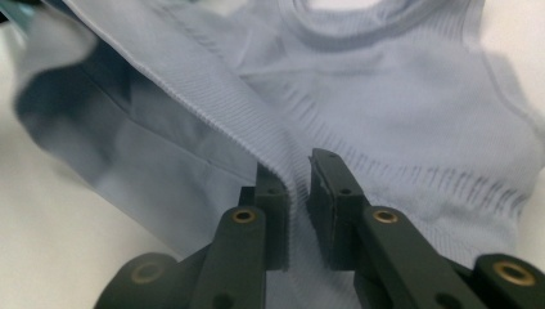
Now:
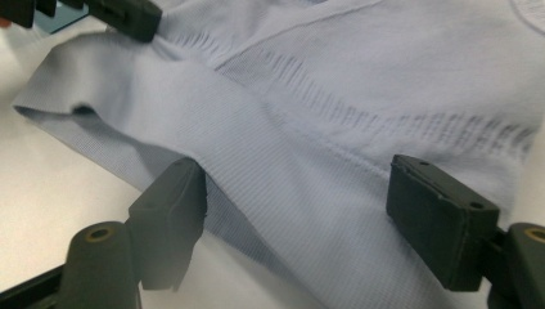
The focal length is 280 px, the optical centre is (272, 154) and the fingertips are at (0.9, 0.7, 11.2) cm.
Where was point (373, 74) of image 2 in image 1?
[379, 128]
